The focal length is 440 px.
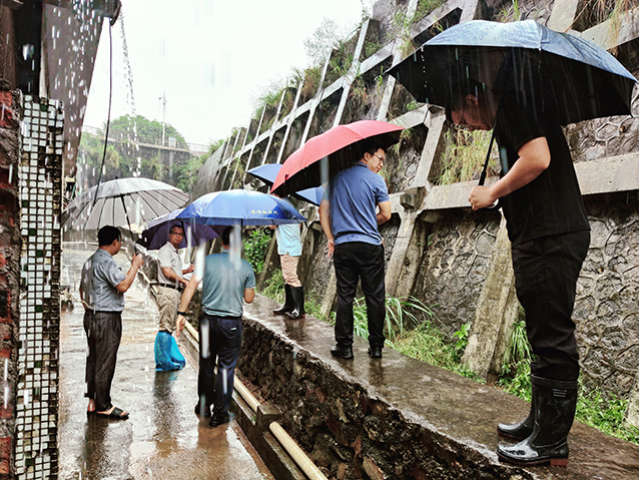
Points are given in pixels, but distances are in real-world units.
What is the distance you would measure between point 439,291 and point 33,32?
422 centimetres

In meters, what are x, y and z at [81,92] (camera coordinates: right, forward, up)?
(-2.93, 5.46, 1.81)

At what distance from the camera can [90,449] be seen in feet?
12.4

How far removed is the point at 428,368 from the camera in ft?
10.3

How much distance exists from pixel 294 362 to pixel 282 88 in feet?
36.1

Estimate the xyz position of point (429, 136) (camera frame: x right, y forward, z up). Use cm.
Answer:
(137, 556, 129)

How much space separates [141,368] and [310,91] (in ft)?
23.9

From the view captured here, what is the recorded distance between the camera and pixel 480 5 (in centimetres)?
554

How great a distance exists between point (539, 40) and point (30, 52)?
8.90 feet

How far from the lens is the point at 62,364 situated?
20.5 feet

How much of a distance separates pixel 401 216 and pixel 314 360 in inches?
106

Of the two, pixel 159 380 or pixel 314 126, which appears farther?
pixel 314 126

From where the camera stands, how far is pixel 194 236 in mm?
6055

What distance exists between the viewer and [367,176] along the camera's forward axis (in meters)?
3.35

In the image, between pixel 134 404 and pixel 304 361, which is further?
pixel 134 404

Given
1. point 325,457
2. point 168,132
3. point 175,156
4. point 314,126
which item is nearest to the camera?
point 325,457

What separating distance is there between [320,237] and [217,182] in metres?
11.9

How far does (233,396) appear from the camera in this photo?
484cm

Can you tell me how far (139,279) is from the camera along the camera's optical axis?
1472 cm

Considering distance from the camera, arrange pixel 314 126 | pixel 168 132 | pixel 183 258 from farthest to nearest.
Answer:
1. pixel 168 132
2. pixel 183 258
3. pixel 314 126

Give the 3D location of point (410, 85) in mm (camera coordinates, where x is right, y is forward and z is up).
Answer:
(473, 2314, 804)

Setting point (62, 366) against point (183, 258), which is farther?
point (183, 258)

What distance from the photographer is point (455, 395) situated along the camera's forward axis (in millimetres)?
2562
